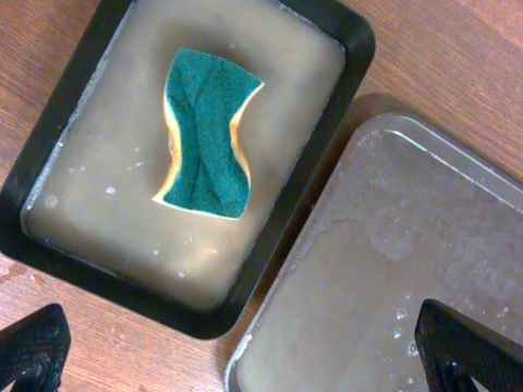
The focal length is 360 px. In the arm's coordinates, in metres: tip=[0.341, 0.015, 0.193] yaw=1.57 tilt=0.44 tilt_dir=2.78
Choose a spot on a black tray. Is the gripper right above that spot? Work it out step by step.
Black tray: at (35, 171)
Going straight down, the gripper lands at: (203, 226)
Offset right in the image ≈ -0.124 m
Offset up in the image ≈ 0.044 m
Image right, in the arm's axes = (cos(yaw), sin(yaw)) = (cos(1.57), sin(1.57)) = (0.001, 1.000)
Image up, in the arm's axes = (-sin(yaw), cos(yaw)) = (-1.000, 0.001)
Move = offset right × image right + offset up × image up = -0.124 × (0.001, 1.000) + 0.044 × (-1.000, 0.001) = (-0.044, -0.124) m
New position = tip + move = (0.341, 0.015) + (-0.044, -0.124) = (0.297, -0.109) m
Length of the move = √((-0.044)² + (-0.124)²) = 0.132 m
Lined up (within 0.02 m)? 0.132 ≥ 0.02, so no
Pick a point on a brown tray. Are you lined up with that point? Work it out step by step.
Brown tray: at (440, 250)
Going straight down, the gripper lands at: (203, 226)
Offset right in the image ≈ 0.222 m
Offset up in the image ≈ -0.027 m
Image right, in the arm's axes = (cos(yaw), sin(yaw)) = (cos(1.57), sin(1.57)) = (0.001, 1.000)
Image up, in the arm's axes = (-sin(yaw), cos(yaw)) = (-1.000, 0.001)
Move = offset right × image right + offset up × image up = 0.222 × (0.001, 1.000) + (-0.027) × (-1.000, 0.001) = (0.027, 0.222) m
New position = tip + move = (0.341, 0.015) + (0.027, 0.222) = (0.368, 0.237) m
Length of the move = √(0.027² + 0.222²) = 0.224 m
Lined up (within 0.02 m)? 0.224 ≥ 0.02, so no
